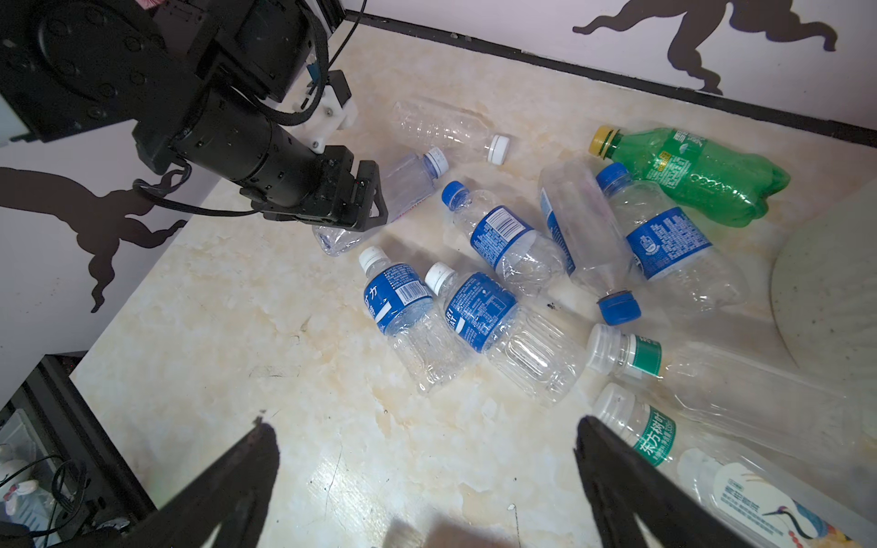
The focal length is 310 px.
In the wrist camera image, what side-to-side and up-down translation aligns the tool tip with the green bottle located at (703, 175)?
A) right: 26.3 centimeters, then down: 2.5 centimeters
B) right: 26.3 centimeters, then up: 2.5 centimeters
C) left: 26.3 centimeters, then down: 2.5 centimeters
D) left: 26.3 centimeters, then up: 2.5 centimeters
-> B)
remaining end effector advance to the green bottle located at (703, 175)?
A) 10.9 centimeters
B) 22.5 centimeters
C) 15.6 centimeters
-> B)
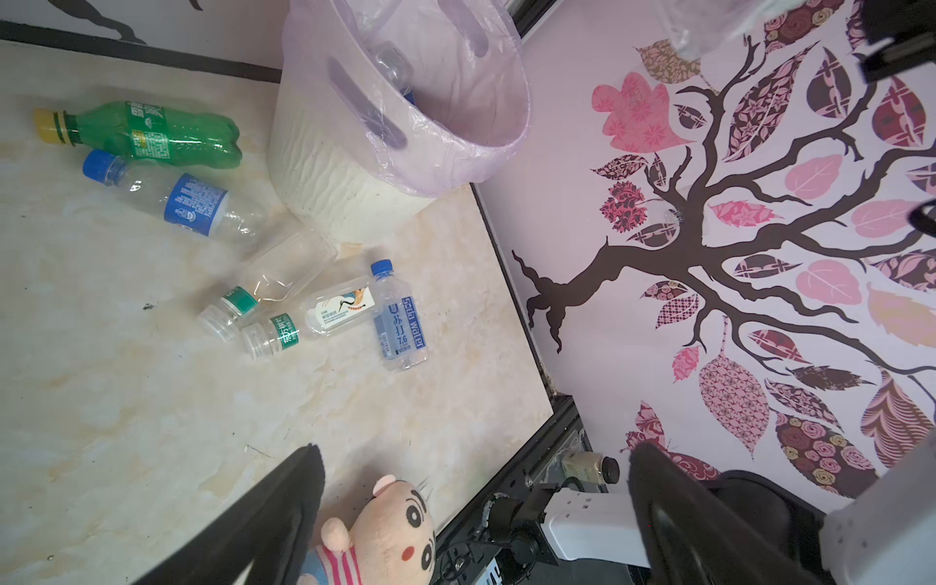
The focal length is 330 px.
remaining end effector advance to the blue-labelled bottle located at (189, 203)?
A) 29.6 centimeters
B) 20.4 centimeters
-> A)
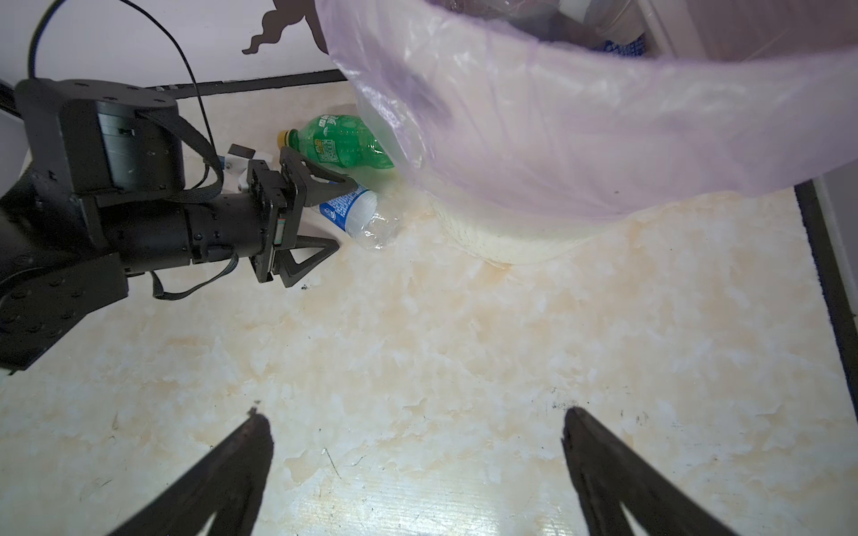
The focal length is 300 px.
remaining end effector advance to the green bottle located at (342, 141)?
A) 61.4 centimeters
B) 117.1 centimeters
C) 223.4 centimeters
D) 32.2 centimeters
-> D)
